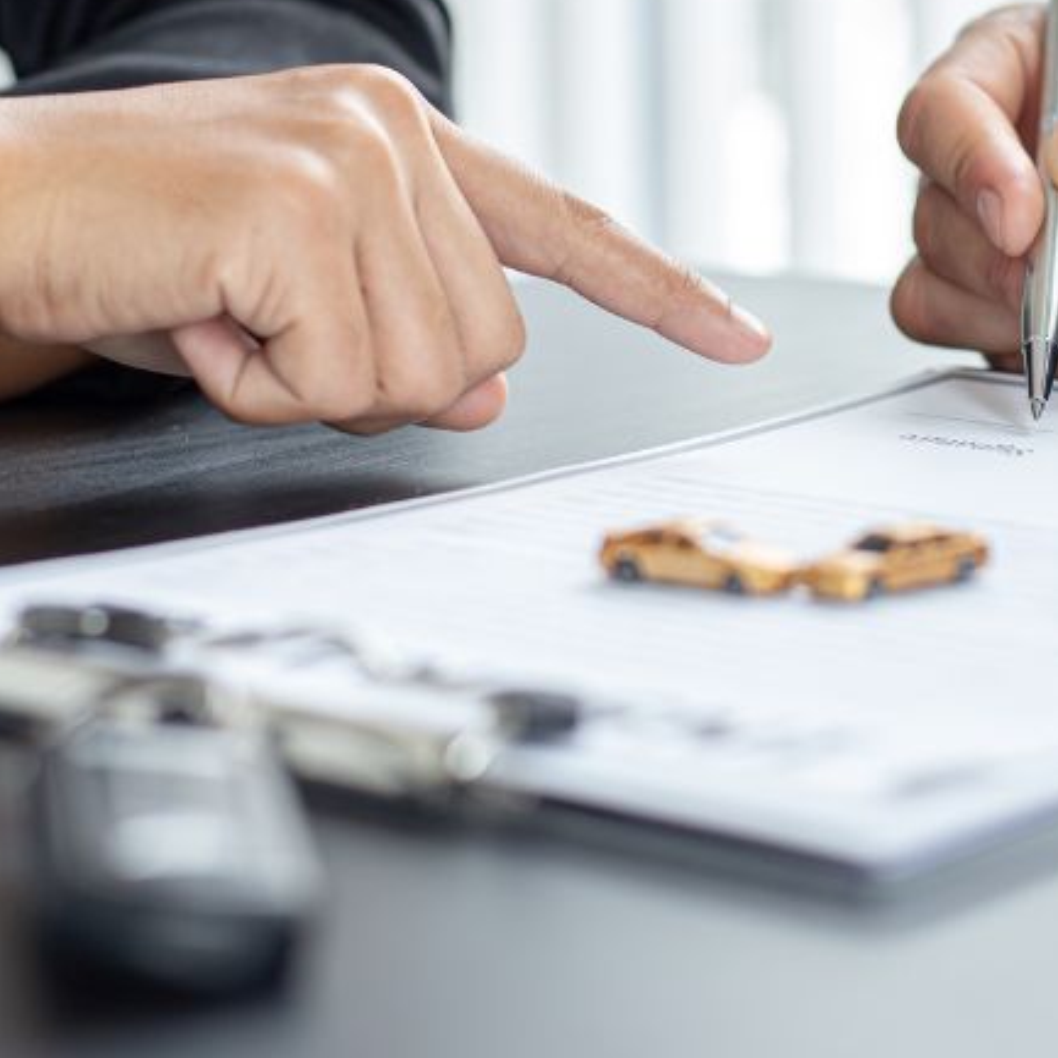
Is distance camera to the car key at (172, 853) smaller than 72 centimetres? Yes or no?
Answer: Yes
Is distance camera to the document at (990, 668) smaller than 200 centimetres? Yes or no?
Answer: Yes
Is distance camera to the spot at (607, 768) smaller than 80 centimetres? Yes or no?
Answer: Yes
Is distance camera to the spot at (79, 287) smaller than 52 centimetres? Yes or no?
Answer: No
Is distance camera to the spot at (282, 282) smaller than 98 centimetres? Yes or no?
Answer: Yes
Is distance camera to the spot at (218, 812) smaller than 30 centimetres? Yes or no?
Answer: No
